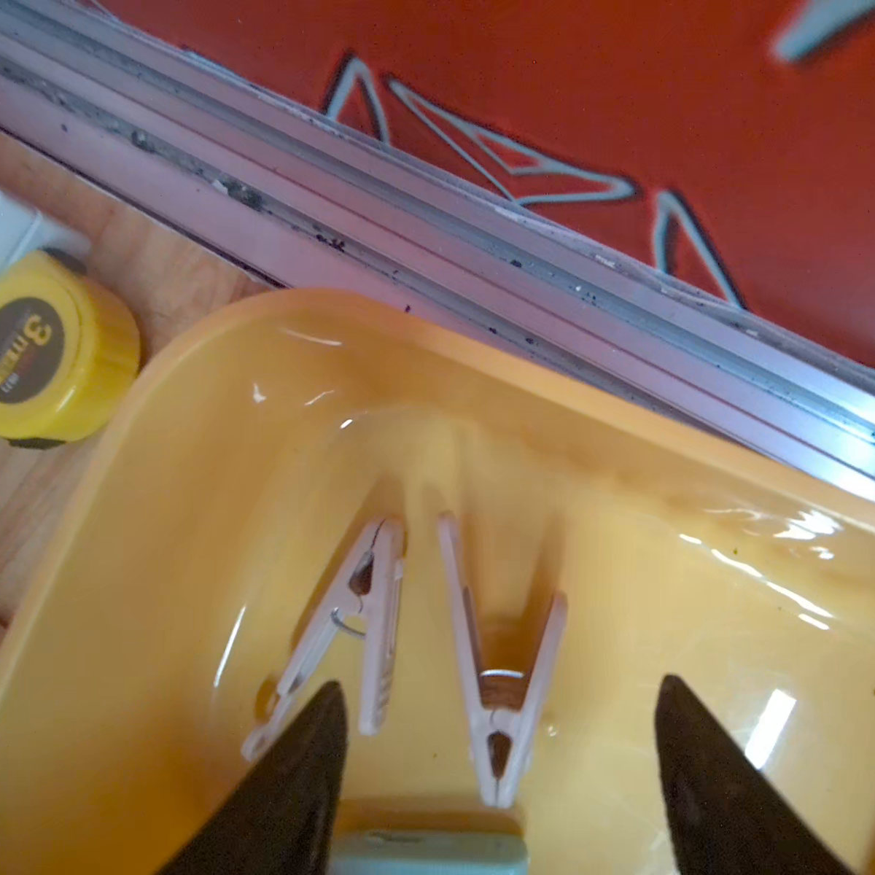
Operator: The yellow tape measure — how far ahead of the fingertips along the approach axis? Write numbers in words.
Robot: nine centimetres
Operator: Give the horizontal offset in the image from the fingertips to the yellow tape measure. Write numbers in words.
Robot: left by sixteen centimetres
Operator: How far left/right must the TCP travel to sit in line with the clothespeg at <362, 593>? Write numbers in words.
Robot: left by five centimetres
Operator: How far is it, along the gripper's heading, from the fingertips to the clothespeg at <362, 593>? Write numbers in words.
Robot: five centimetres
